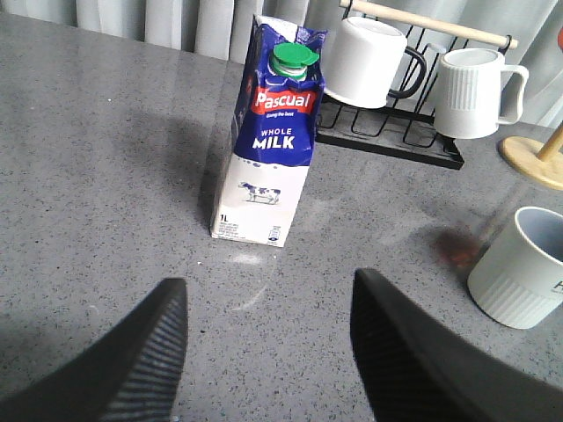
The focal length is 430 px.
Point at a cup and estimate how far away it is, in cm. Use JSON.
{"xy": [468, 85], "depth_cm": 55.0}
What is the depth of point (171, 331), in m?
0.101
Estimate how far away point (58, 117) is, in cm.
50.8
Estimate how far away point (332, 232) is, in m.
0.478
